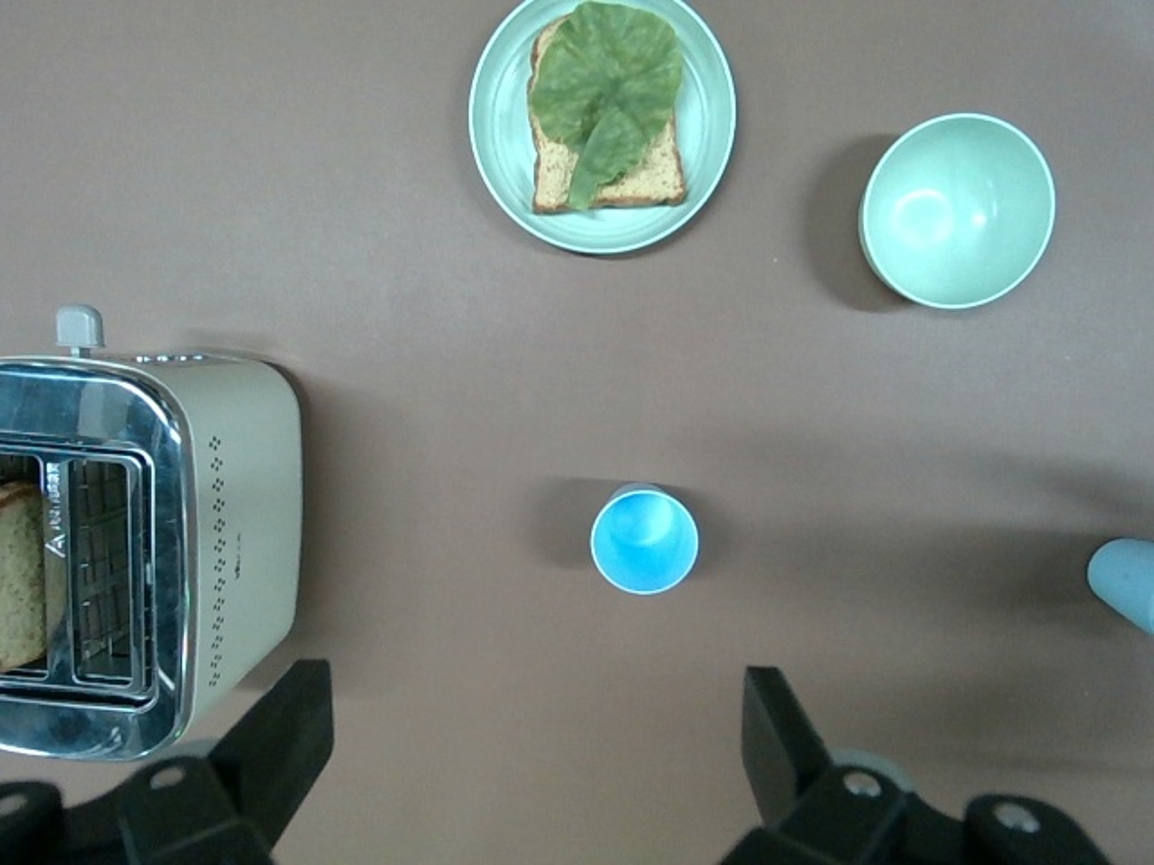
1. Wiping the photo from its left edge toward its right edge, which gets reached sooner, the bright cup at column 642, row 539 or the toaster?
the toaster
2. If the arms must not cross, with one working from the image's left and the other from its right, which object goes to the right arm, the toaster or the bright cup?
the bright cup
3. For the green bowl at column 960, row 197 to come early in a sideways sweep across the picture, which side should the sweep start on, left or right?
right
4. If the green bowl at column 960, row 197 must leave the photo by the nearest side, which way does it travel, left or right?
right
